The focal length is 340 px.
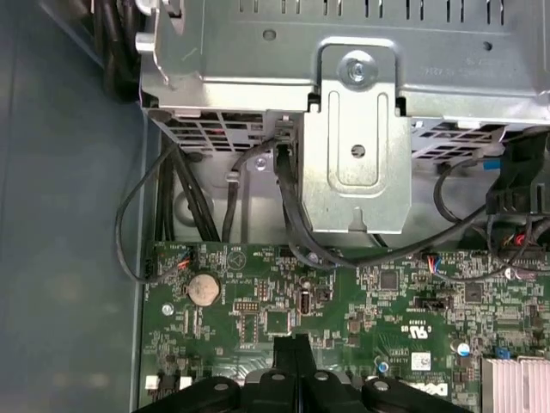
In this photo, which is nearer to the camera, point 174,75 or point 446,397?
point 174,75

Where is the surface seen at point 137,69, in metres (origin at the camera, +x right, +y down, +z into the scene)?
(-0.062, -0.065, 0.156)

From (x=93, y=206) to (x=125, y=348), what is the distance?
0.309 feet

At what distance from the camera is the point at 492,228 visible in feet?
0.76

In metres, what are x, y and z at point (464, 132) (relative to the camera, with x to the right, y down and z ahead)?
(0.099, -0.040, 0.174)

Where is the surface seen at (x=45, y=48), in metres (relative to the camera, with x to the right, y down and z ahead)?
(-0.082, -0.059, 0.122)

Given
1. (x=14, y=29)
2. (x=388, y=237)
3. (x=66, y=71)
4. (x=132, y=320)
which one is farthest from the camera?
(x=388, y=237)

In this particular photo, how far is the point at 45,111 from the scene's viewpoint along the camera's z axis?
12.3 centimetres

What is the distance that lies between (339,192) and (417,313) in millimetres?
129

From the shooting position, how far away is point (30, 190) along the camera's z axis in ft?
0.38

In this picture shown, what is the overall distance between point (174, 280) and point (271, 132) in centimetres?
11.5

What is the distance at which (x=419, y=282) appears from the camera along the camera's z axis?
0.23 meters

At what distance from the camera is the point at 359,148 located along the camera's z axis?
152mm

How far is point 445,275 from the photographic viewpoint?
227 millimetres

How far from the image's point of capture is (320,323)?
0.738 ft

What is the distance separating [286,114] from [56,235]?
0.355 ft

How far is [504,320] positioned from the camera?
22.8cm

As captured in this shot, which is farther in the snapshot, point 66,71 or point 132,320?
point 132,320

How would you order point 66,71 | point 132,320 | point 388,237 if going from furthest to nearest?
point 388,237
point 132,320
point 66,71

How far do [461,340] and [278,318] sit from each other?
0.12 m

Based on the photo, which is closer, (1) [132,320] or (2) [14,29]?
(2) [14,29]

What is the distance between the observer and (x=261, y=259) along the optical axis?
8.93 inches

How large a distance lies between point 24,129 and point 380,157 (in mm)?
135
